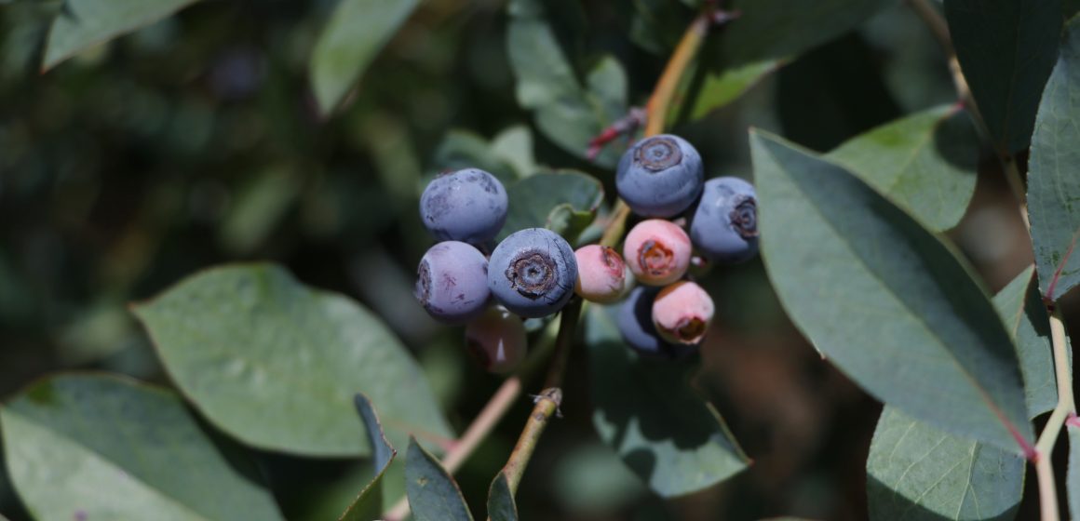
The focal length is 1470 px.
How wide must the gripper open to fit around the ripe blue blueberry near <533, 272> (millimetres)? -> It measures about 13 millimetres.
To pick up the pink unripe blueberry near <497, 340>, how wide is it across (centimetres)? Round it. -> About 1 centimetre across.
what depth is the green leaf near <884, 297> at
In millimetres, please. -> The depth is 198 millimetres.
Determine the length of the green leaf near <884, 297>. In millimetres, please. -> 55 millimetres or so.
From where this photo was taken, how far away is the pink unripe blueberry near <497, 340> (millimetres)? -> 244 millimetres, roughly.
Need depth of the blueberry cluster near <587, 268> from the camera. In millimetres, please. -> About 227 millimetres.
